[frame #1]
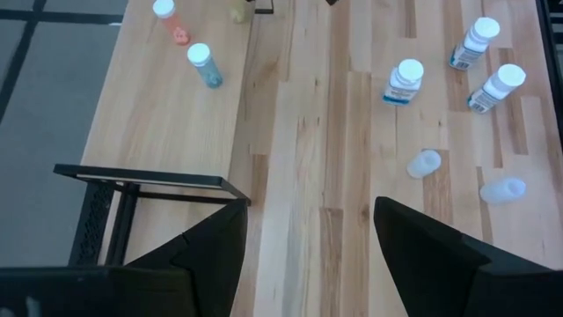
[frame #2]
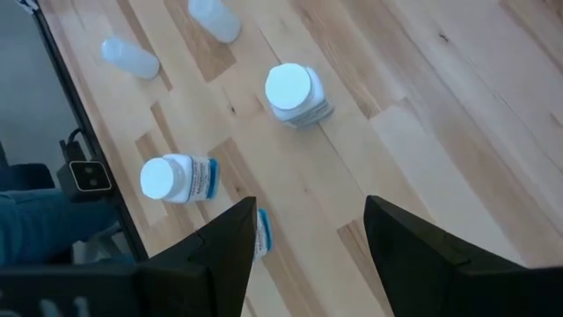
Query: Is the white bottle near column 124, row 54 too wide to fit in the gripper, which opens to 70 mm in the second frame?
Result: No
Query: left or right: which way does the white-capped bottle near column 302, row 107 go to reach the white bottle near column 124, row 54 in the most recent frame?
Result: Left
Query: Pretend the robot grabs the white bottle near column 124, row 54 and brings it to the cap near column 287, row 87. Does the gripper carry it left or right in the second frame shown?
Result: Right
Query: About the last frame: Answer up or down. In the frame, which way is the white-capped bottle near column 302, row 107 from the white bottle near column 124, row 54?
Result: Down
